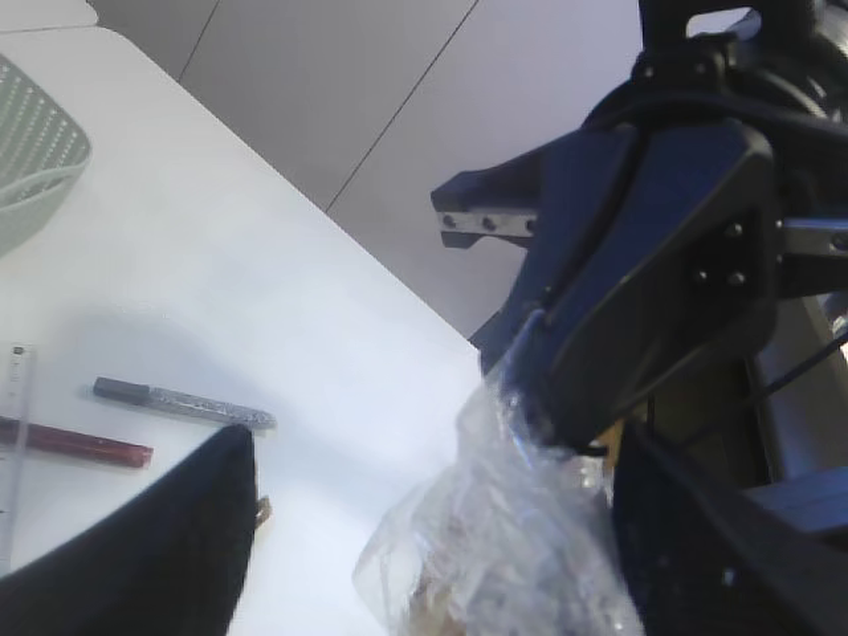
[request] Measure the sideways offset of the plastic sheet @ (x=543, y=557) from the jaws. Measure in cm. Round it.
[reply] 2 cm to the right
[request] Measure the sideways offset of the ruler from the jaws.
[a] 26 cm to the left
[b] 26 cm to the right
[reply] a
[request] How far forward along the tool axis does the ruler sit relative to the gripper's fingertips?
[a] 27 cm
[b] 44 cm
[reply] a
[request] up or down in the picture so the gripper points at the plastic sheet
[a] down
[b] up
[reply] a
